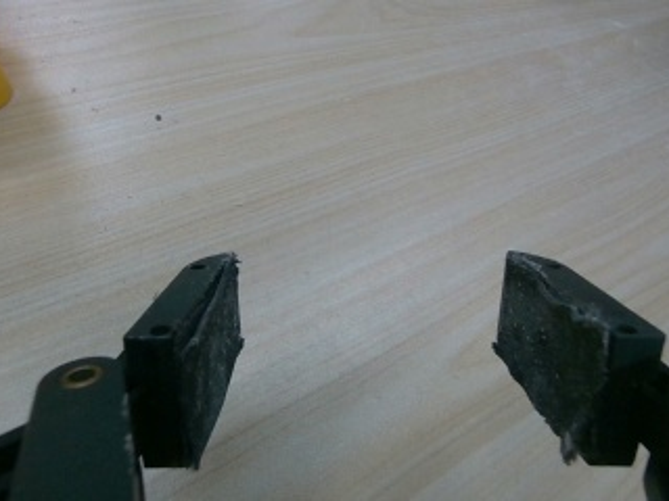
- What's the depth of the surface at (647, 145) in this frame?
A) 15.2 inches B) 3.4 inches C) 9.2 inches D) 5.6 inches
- C
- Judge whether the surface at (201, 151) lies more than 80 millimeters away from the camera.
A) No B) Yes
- B
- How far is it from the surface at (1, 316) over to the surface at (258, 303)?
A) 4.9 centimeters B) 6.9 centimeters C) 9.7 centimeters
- B
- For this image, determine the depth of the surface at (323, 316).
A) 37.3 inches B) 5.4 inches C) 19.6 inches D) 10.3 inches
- B
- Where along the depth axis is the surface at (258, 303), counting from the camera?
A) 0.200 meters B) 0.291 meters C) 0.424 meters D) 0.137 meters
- D
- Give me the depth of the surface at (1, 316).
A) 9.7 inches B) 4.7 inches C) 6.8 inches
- B
